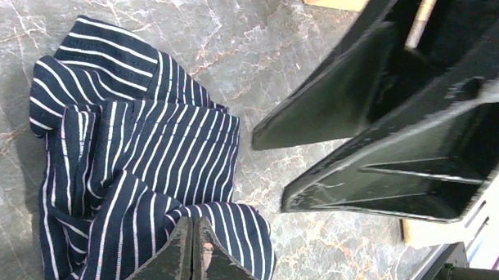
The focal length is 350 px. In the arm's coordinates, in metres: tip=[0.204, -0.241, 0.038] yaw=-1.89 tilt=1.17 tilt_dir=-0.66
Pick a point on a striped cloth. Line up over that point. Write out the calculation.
Striped cloth: pixel (135, 131)
Spot straight below the gripper: (152, 228)
Offset right in the picture: about -0.023 m
Offset up in the picture: about 0.039 m
Picture right, in the arm's axes = (cos(yaw), sin(yaw)) = (cos(-1.89), sin(-1.89)) = (-0.314, -0.949)
Picture up, in the arm's axes = (-sin(yaw), cos(yaw)) = (0.949, -0.314)
Move = offset right * picture right + offset up * picture up = -0.023 * (-0.314, -0.949) + 0.039 * (0.949, -0.314) = (0.044, 0.010) m
Goal = tip + move = (0.204, -0.241) + (0.044, 0.010) = (0.248, -0.231) m
Length of the move = sqrt(0.044^2 + 0.010^2) = 0.045 m
Lined up before moving (within 0.02 m)? 0.045 >= 0.02, so no
